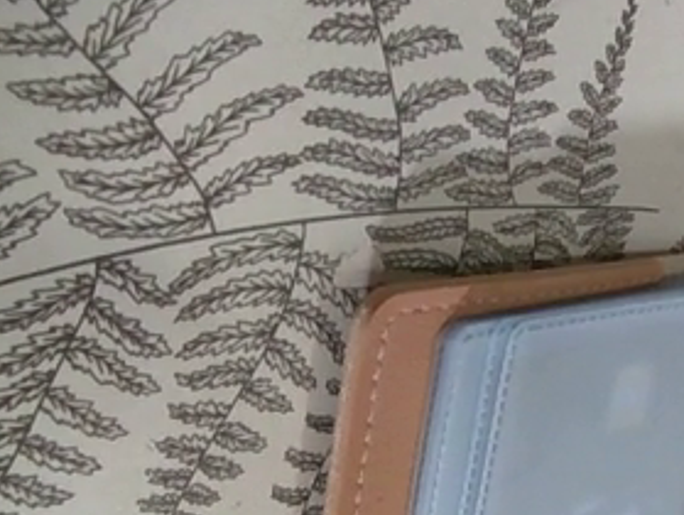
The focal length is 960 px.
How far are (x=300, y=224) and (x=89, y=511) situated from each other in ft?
0.13

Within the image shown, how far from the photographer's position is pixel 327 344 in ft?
0.41

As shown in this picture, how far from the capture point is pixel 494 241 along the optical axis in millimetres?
134

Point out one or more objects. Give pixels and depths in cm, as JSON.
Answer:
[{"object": "card holder", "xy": [383, 386], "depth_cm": 12.2}]

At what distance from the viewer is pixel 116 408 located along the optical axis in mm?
111

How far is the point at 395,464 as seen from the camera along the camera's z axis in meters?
0.13

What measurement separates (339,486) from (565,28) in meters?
0.07

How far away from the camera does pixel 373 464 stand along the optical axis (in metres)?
0.13

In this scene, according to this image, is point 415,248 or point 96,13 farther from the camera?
point 415,248

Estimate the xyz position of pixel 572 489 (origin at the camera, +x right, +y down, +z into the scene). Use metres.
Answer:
(0.036, 0.036, 0.145)

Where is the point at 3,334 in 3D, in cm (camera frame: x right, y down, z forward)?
(-3.4, 0.8, 10.1)

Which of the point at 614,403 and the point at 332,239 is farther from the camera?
the point at 614,403

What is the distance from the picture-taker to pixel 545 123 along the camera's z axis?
132mm

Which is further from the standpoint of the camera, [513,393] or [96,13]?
[513,393]

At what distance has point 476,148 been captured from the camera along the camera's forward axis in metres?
0.13

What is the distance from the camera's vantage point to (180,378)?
0.374 ft

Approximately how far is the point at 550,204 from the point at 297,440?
49 mm

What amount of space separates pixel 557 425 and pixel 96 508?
0.211 ft
